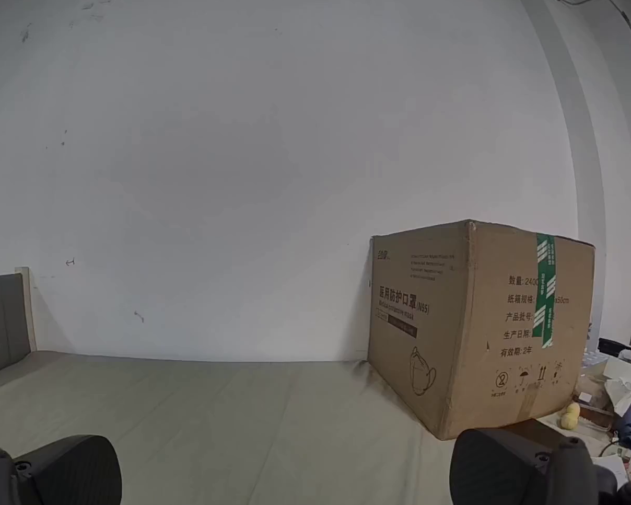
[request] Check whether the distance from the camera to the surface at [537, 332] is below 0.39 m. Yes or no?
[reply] no
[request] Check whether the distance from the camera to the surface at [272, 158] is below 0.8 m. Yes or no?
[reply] no
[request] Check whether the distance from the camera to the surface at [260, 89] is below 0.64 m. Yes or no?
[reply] no
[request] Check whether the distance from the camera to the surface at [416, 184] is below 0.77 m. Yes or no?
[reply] no
